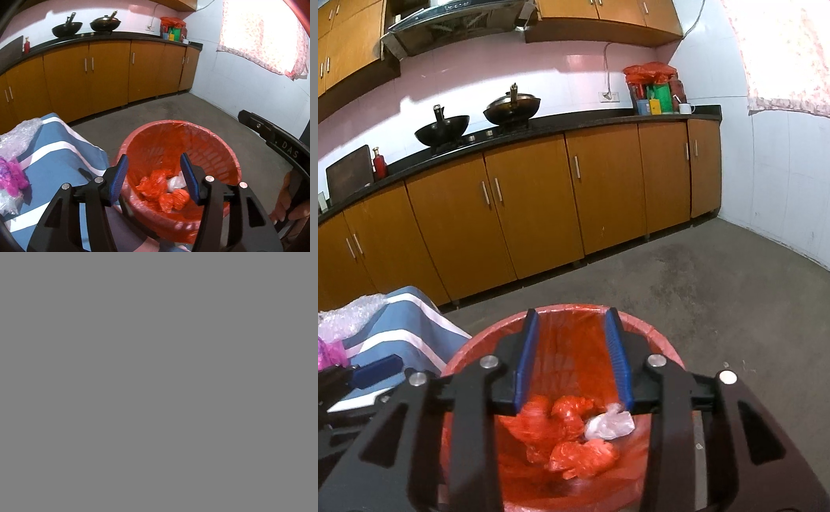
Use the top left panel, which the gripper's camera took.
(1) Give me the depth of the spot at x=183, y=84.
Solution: ~167 centimeters.
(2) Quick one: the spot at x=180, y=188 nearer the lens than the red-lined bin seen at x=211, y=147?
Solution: No.
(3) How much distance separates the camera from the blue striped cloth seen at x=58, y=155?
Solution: ~18 centimeters.
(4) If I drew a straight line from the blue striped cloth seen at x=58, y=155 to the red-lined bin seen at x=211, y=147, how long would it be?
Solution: ~39 centimeters.
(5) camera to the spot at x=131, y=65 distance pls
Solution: ~101 centimeters.
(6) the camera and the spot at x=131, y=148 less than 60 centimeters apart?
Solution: Yes.
